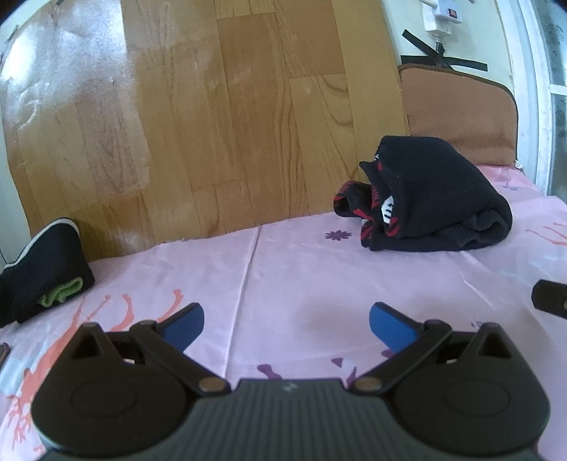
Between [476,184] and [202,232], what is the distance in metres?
0.40

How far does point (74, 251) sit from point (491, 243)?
0.57 meters

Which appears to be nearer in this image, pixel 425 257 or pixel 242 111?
pixel 425 257

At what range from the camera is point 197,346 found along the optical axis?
0.639 feet

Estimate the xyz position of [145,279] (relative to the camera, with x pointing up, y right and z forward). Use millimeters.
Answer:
(-46, -192, 309)

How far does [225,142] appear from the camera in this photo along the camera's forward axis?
0.37 metres

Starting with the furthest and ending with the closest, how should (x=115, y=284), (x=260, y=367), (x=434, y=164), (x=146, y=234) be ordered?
(x=146, y=234) → (x=115, y=284) → (x=434, y=164) → (x=260, y=367)

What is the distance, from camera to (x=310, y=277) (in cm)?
26.8

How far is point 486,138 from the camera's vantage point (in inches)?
15.32

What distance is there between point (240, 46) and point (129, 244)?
1.237 feet

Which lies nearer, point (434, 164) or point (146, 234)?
point (434, 164)

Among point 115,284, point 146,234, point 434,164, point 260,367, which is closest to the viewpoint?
point 260,367

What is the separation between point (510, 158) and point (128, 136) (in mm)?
744

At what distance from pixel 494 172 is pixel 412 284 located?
1.246 feet

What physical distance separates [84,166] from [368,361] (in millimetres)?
499

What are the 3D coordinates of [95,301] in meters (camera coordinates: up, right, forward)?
(-0.074, -0.253, 0.269)

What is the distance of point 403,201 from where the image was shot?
0.804 feet

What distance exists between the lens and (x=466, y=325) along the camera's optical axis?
0.546ft

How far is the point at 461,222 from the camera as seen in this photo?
0.773 ft

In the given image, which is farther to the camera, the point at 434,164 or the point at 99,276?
the point at 99,276

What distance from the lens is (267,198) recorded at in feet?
1.33

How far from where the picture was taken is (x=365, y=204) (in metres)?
0.30

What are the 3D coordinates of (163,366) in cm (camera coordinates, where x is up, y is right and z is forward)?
(-3.7, -3.8, 6.6)
